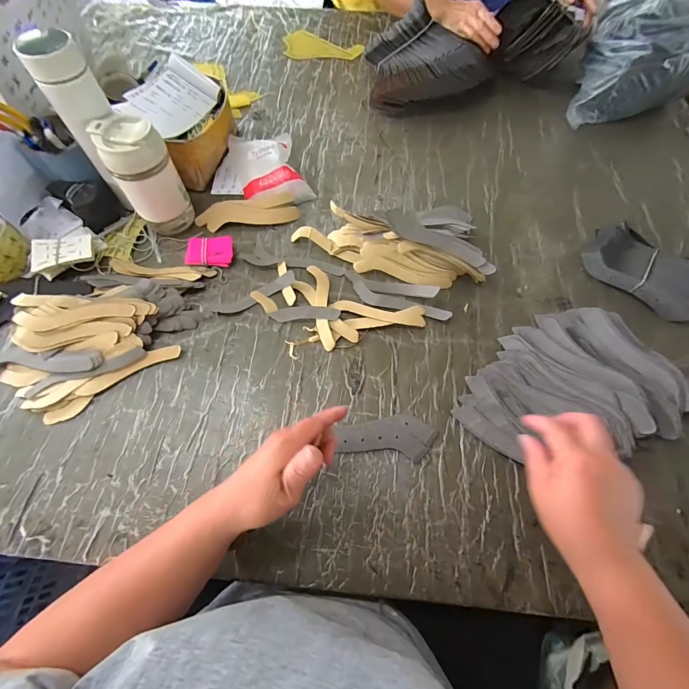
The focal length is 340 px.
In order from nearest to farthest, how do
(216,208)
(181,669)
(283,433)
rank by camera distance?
(181,669)
(283,433)
(216,208)

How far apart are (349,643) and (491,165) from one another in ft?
2.421

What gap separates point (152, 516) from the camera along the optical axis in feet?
1.270

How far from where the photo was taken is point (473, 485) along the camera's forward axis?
40.1 cm

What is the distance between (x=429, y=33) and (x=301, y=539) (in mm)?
941

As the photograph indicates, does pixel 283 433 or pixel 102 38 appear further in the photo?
pixel 102 38

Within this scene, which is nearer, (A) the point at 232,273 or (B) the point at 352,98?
(A) the point at 232,273

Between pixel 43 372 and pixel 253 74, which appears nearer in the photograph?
pixel 43 372

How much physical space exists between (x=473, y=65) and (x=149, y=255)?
710 millimetres

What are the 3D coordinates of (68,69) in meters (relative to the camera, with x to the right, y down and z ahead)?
(-0.336, -0.335, 0.420)

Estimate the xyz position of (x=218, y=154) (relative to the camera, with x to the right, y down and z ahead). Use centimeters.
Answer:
(-22.6, -33.9, 61.7)

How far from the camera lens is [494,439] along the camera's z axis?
416 millimetres

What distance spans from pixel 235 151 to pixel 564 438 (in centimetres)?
66.8

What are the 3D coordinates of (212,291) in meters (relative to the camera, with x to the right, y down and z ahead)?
(-0.201, -0.081, 0.526)

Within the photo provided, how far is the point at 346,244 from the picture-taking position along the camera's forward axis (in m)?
0.544

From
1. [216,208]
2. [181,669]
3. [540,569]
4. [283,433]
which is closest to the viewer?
[181,669]

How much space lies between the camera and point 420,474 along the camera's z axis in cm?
40.7

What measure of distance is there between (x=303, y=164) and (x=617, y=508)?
666 millimetres

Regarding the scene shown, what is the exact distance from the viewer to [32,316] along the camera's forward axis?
0.457m

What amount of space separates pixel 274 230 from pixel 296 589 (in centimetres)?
50.4

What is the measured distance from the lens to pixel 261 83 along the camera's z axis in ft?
2.470

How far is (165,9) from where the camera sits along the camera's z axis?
872 mm

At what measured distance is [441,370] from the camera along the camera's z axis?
467mm
